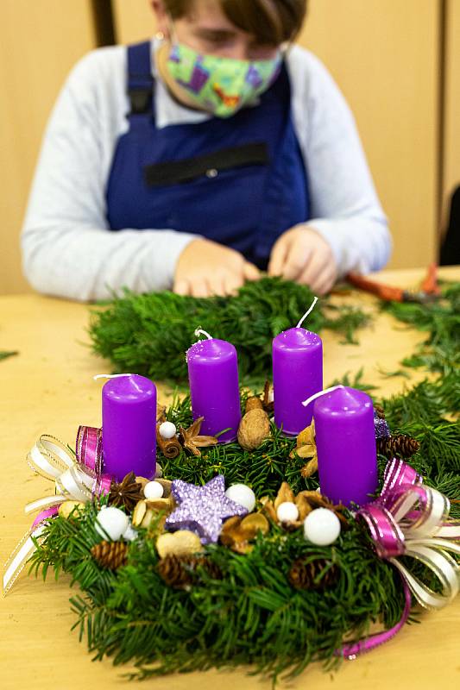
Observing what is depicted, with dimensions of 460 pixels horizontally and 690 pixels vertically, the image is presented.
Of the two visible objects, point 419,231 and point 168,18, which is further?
point 419,231

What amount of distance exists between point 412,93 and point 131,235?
4.22 feet

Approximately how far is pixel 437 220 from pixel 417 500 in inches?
75.1

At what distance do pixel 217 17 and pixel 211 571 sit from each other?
2.95 feet

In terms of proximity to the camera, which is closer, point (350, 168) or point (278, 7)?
point (278, 7)

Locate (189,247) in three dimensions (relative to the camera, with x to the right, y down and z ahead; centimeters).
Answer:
(-6, -14, 105)

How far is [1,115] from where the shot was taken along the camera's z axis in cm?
196

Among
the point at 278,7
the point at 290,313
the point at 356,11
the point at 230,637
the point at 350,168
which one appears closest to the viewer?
the point at 230,637

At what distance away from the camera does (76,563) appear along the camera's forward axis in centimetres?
45

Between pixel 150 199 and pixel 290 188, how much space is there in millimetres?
257

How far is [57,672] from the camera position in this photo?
1.34 ft

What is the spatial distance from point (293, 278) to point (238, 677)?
0.69m

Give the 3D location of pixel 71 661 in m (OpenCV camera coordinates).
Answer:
(-0.09, 0.19, 0.42)

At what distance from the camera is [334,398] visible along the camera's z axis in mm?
441

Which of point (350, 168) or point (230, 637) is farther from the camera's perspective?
point (350, 168)

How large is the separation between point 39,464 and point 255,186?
0.87m

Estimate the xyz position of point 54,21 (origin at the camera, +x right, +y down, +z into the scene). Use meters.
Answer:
(-0.47, -0.86, 1.88)

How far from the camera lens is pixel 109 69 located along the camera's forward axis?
1286 mm

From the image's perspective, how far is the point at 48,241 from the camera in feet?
3.87

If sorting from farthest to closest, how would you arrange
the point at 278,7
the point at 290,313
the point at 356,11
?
the point at 356,11 > the point at 278,7 > the point at 290,313

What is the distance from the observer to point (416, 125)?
6.88 ft

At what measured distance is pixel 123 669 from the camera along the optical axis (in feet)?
1.34

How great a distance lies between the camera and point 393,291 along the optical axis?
101cm
